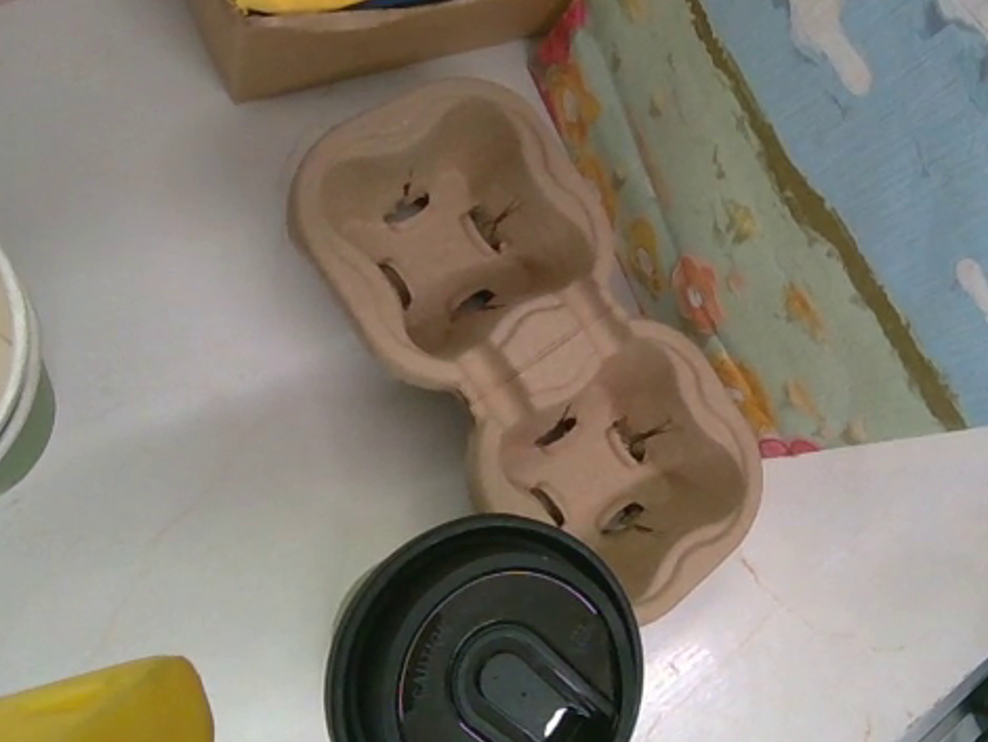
If one arm comes in from the left edge of the photo and another from the right, which arm is farther from the bag seen at (x=879, y=158), left or right? Format: JSON
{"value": "left"}
If a hook dragged the bag seen at (x=879, y=158) horizontally until it reached the nearer side edge of the picture, would it move right or left? Format: JSON
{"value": "right"}
